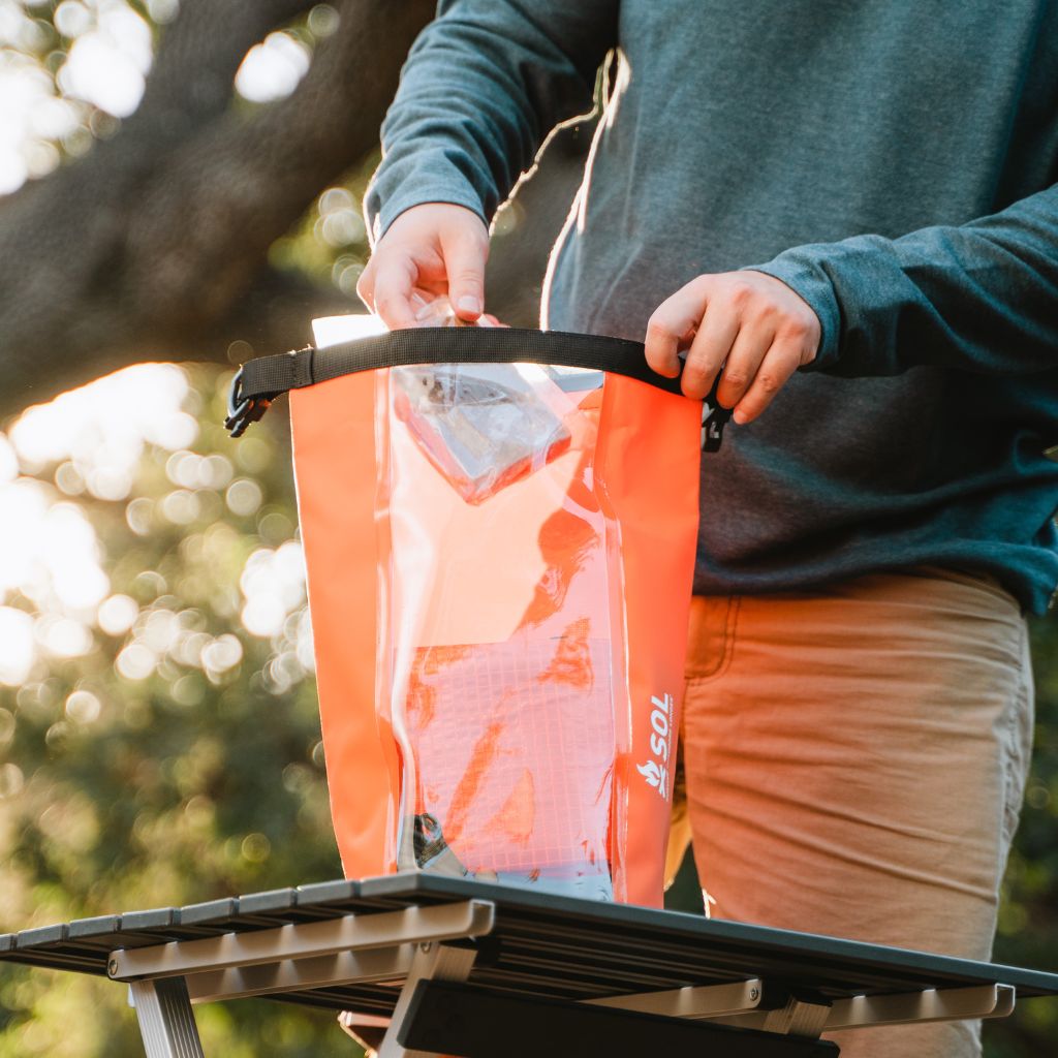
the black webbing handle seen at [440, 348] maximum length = 28 cm.
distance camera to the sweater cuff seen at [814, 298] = 121 cm.
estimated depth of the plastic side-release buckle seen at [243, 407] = 124 cm.
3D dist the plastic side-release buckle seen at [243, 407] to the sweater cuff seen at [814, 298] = 35 cm.
